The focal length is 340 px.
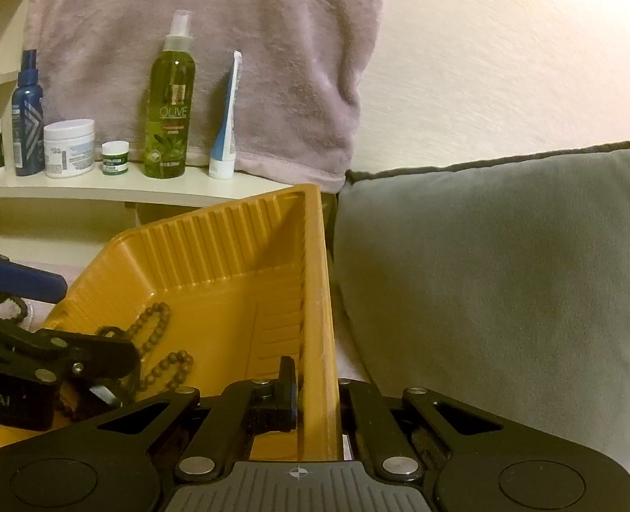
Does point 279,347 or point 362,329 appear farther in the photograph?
point 362,329

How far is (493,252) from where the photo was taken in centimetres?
21.0

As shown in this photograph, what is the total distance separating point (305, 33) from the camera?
31.2 centimetres

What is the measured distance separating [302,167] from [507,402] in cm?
31.6

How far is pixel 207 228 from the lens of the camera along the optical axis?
0.28 m

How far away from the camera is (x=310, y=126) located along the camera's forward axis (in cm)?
37.2

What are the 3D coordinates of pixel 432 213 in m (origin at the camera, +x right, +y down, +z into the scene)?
(0.093, -0.034, 0.264)

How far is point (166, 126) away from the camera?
0.31 meters

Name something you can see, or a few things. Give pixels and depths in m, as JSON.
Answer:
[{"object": "beads", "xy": [158, 330], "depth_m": 0.246}, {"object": "grey cushion", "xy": [508, 286], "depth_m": 0.195}, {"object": "blue bottle", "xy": [28, 115], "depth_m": 0.261}, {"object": "pink towel", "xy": [206, 54], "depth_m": 0.313}]

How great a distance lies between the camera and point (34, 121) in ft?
0.89

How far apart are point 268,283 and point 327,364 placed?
0.551ft

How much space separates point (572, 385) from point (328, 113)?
342 mm

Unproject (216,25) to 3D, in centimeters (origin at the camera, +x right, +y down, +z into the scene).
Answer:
(-9.9, -24.5, 29.8)

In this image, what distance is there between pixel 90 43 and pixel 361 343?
434 mm

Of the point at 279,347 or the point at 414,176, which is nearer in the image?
the point at 279,347

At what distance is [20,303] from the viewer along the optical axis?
0.25 m

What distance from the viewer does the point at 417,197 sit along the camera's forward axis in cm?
28.7

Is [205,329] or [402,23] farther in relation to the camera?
[402,23]
